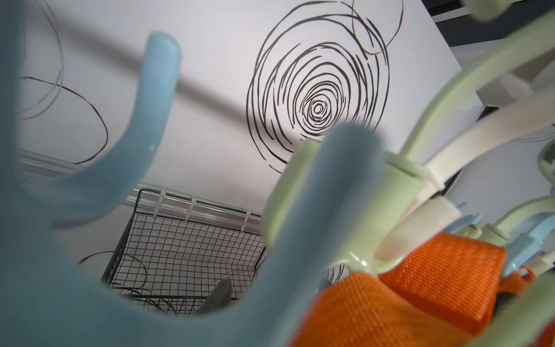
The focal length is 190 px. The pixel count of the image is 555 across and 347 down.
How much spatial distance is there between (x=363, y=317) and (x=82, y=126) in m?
0.401

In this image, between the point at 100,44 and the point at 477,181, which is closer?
the point at 100,44

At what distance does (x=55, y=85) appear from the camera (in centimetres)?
26.0

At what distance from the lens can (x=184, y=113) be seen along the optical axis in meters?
0.321

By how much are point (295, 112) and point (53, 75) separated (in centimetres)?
35.6

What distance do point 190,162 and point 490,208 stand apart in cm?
81.5

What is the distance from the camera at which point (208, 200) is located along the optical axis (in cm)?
38.9

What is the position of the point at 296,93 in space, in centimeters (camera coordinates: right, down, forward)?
(4.0, -14.7, 37.0)

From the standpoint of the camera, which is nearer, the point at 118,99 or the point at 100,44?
the point at 100,44

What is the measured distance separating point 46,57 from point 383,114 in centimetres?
58.7

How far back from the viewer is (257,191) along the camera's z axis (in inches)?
16.75

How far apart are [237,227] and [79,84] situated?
0.321 m

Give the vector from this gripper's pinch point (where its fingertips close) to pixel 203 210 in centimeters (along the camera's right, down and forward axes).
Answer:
(-13.5, 1.1, 26.5)

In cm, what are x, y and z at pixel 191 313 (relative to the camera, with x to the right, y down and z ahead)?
(-21.3, 32.6, 48.9)

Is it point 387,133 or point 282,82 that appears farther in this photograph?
point 387,133

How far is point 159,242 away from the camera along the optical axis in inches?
15.18

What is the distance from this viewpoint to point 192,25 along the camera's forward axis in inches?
11.04

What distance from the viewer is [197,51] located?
0.967ft

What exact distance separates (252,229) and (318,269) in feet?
1.178

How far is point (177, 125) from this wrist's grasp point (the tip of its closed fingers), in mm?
311

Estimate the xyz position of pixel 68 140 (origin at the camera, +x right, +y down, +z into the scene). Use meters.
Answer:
(-0.308, -0.049, 0.286)

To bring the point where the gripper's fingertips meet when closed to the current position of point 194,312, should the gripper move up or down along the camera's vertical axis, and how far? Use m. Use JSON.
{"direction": "down", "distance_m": 0.276}

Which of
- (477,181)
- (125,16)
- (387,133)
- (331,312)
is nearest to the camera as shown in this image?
(331,312)

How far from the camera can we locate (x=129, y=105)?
0.962 feet

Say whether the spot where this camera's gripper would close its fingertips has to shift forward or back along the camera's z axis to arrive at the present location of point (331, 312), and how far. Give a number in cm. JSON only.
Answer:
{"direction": "back", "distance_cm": 2.1}

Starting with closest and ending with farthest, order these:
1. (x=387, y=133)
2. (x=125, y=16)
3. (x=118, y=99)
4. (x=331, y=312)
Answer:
(x=331, y=312), (x=125, y=16), (x=118, y=99), (x=387, y=133)

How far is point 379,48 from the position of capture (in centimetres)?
39.1
